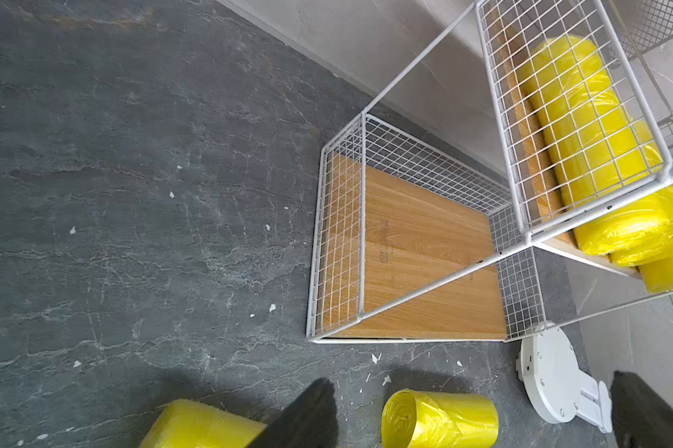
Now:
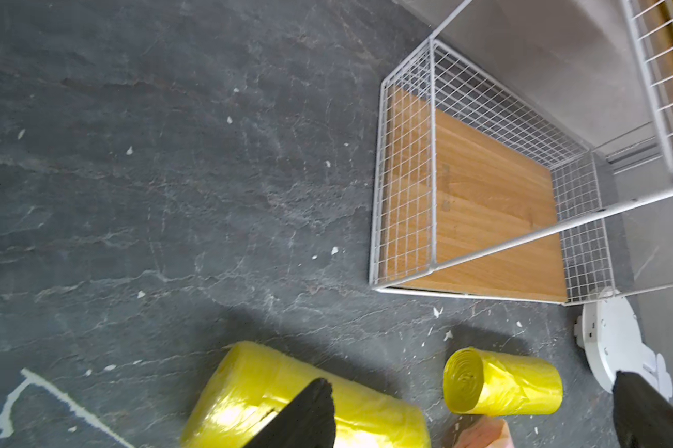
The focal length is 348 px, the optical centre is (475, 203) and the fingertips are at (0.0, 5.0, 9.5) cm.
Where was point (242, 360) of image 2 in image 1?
[176, 417]
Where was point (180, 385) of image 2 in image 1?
out of view
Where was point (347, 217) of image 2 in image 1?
[286, 275]
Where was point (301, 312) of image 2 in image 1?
[238, 369]
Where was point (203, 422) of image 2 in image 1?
out of view
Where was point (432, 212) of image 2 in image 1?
[361, 264]
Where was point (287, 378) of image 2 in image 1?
[219, 430]
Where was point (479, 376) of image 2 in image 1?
[413, 415]
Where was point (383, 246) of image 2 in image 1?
[320, 299]
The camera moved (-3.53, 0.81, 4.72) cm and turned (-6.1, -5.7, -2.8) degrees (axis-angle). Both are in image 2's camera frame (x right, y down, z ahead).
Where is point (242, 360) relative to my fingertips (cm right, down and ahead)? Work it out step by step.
Match in image 1: (176, 417)
Lens distortion: small, but non-square pixels can throw off triangulation
Estimated depth: about 18.1 cm
Right of the camera: about -12.2 cm
Down from the camera: about 7.6 cm
Offset = (right, down, depth) - fingertips = (-12.2, 7.6, 18.1) - (0.0, 5.0, 9.5) = (-12.2, 2.6, 8.6) cm
Between the fingers? no
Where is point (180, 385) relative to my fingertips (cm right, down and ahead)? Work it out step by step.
Match in image 1: out of view, so can't triangulate
Estimated depth: about 19.3 cm
Right of the camera: about -16.4 cm
Down from the camera: about 9.5 cm
Offset = (right, down, depth) - fingertips = (-16.4, 9.5, 19.3) - (0.0, 5.0, 9.5) = (-16.4, 4.5, 9.8) cm
Between the fingers? no
